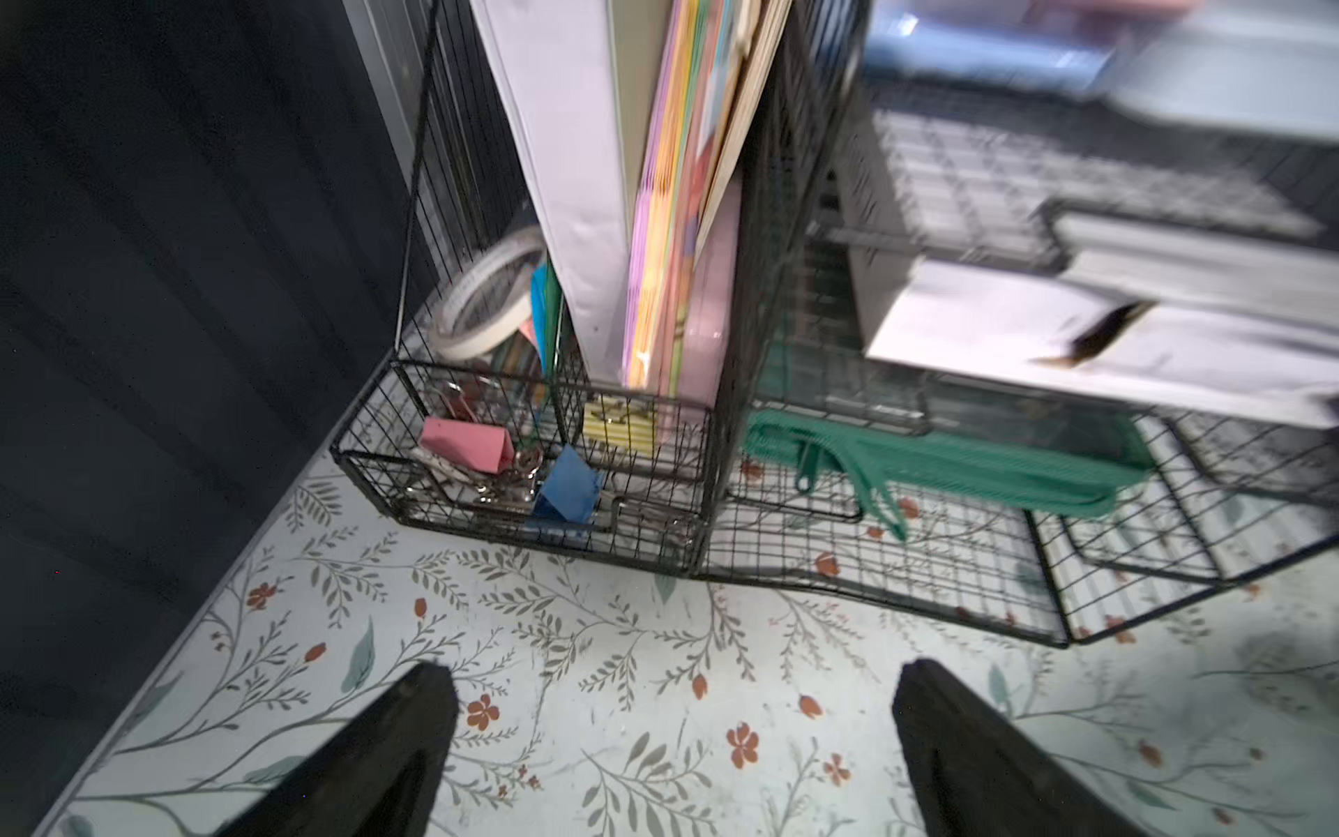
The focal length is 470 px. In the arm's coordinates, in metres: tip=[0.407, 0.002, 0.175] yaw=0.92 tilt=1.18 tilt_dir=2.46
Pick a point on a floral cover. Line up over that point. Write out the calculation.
Floral cover: at (615, 653)
Going straight down, the gripper lands at: (651, 776)
Error right in the image ≈ -0.020 m
Error up in the image ≈ 0.050 m
Image right, in the arm's axes = (cos(yaw), sin(yaw)) = (cos(0.92), sin(0.92)) = (0.606, 0.796)
Image up, in the arm's axes = (-sin(yaw), cos(yaw)) = (-0.796, 0.606)
Move = error right × image right + error up × image up = -0.020 × (0.606, 0.796) + 0.050 × (-0.796, 0.606) = (-0.052, 0.014) m
Goal = tip + move = (0.407, 0.002) + (-0.052, 0.014) = (0.355, 0.016) m
Distance to move = √((-0.052)² + 0.014²) = 0.054 m
Lined up before the move (within 0.02 m)? 0.054 ≥ 0.02, so no
